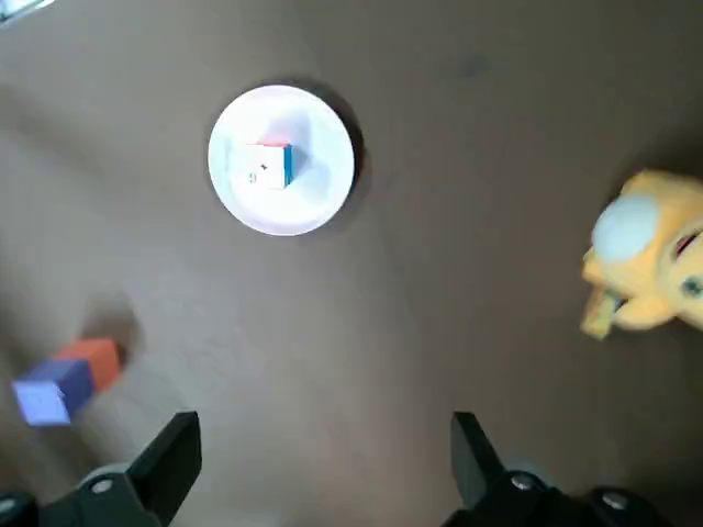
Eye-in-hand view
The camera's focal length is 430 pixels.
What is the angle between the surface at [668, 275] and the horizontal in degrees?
Approximately 85°.
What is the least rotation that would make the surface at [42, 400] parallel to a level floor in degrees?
Approximately 6°.
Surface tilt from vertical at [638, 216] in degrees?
Approximately 16°.
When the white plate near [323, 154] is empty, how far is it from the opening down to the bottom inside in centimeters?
Approximately 1.1cm.
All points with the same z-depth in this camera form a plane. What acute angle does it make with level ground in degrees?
Approximately 18°.
